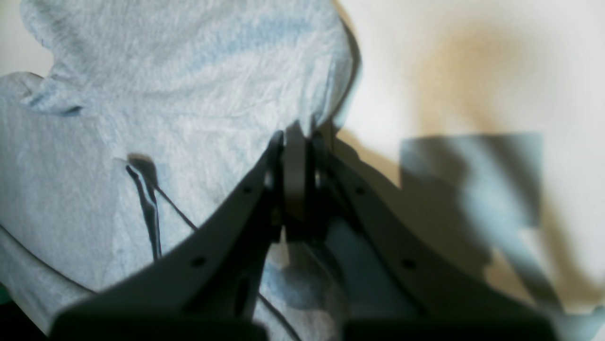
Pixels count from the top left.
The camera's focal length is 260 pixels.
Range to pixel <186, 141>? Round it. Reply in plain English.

Roughly 14 centimeters.

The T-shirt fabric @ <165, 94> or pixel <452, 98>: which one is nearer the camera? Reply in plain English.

The closer one is pixel <452, 98>.

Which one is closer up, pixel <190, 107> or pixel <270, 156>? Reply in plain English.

Pixel <270, 156>, by the look of it.

